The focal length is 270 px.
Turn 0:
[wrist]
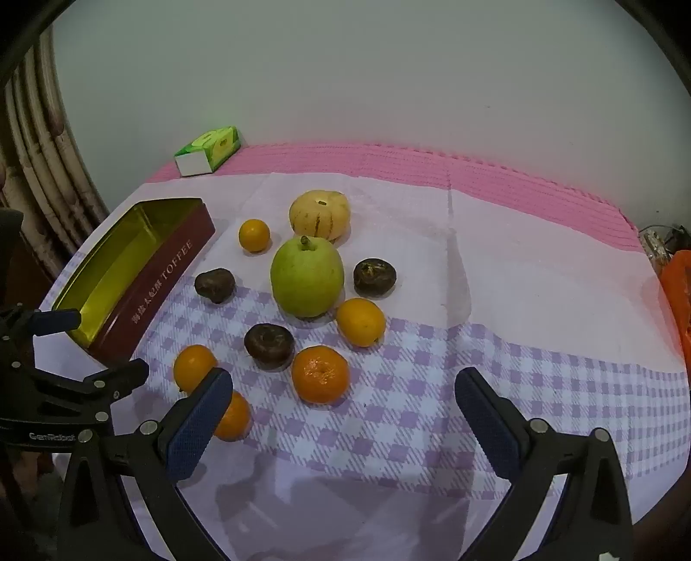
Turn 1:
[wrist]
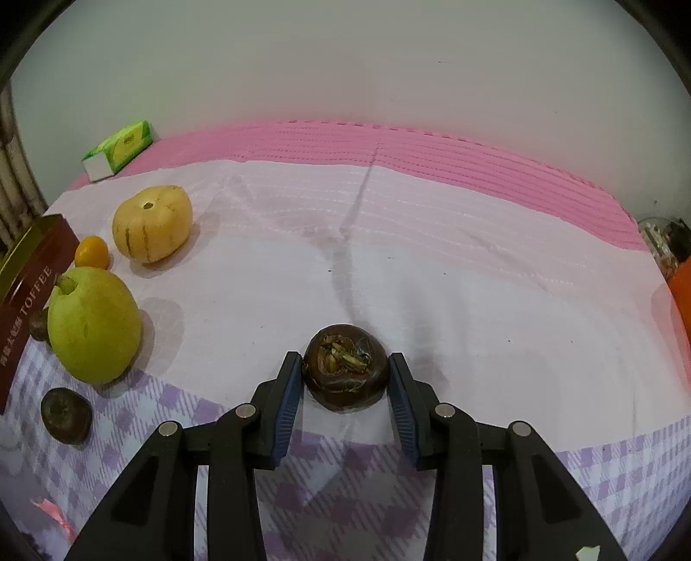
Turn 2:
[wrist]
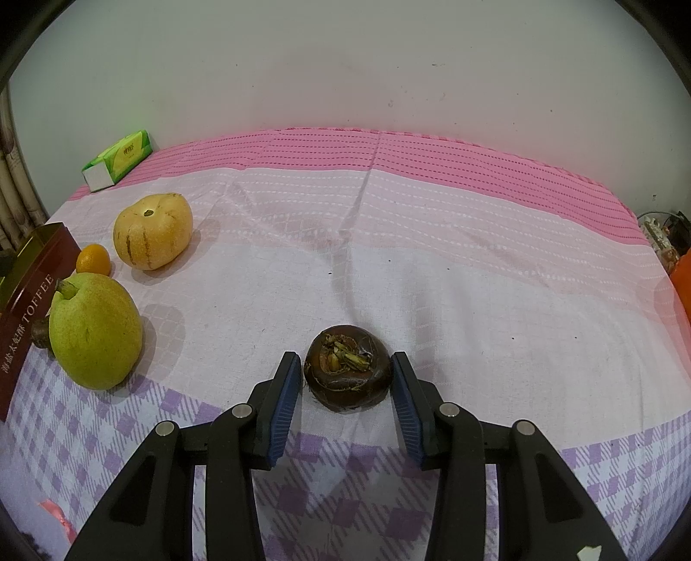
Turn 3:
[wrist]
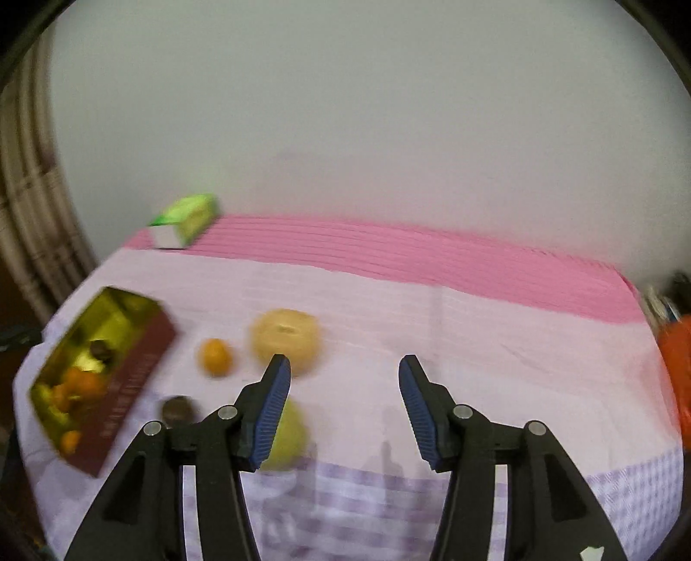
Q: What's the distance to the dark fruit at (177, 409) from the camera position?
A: 193 millimeters
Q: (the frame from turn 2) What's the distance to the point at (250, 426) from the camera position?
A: 72 millimeters
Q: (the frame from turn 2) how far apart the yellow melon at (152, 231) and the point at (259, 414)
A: 144 millimeters
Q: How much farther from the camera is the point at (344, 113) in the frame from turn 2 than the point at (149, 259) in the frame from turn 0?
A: 105 millimeters
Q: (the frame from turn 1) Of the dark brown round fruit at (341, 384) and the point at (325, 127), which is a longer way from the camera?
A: the point at (325, 127)
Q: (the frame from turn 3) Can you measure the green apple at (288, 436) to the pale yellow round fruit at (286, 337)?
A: 95 millimeters
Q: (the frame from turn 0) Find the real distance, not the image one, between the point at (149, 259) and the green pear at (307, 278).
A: 181 millimeters
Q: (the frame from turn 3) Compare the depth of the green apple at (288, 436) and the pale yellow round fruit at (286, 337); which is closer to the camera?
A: the green apple
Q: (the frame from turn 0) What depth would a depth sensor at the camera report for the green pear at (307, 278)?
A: 193 millimeters
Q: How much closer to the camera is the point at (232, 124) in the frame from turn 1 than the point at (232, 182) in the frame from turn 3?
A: 114 millimeters
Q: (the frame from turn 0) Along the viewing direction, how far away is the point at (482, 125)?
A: 373 millimeters
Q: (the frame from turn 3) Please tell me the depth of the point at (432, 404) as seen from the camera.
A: 79 millimeters
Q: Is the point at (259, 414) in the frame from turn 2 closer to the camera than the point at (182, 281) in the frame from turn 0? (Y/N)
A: Y
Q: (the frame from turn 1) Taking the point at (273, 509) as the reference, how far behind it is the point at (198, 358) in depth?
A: 43 millimeters
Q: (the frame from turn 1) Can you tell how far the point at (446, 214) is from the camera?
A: 205 millimeters
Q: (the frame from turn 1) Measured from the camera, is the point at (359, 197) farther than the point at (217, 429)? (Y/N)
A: Y
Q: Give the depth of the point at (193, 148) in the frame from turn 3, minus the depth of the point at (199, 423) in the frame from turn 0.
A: 358 millimeters
